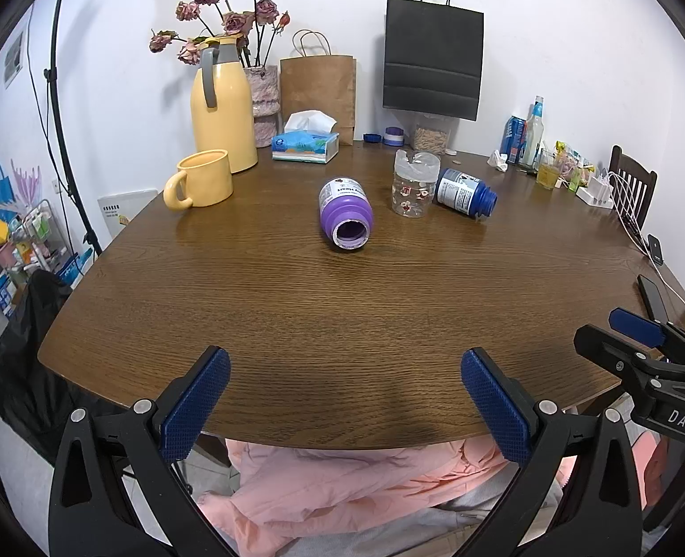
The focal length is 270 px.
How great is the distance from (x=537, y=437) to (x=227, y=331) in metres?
0.246

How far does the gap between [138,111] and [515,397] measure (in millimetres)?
1170

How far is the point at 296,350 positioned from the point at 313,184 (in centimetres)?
34.3

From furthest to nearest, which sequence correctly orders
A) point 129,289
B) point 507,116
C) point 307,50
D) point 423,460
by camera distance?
point 507,116 → point 307,50 → point 129,289 → point 423,460

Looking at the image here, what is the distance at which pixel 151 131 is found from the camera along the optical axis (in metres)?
0.705

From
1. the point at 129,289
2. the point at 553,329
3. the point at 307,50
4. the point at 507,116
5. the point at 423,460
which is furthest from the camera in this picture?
the point at 507,116

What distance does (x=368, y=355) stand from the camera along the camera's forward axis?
0.741 feet

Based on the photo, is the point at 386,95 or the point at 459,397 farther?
the point at 386,95

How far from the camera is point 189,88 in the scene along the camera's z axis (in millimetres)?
623

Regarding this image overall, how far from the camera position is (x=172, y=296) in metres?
0.265

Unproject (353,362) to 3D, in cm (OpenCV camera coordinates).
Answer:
(0.9, 7.0, 22.1)

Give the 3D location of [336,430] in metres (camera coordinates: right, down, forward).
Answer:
(-0.005, 0.111, 0.177)

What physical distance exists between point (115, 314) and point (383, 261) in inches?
13.02

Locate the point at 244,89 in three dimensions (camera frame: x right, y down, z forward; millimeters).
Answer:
(-203, -385, 436)

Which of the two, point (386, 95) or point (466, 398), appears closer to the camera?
point (466, 398)

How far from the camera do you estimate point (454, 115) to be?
1.879 ft

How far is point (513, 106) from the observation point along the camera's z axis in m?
0.630

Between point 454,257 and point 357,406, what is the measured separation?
0.748 feet

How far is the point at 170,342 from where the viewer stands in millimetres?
221

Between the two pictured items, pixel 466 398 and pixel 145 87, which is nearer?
pixel 466 398

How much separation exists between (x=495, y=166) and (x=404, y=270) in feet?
1.909

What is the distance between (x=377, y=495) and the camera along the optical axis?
19.5cm

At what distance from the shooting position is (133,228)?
370 millimetres
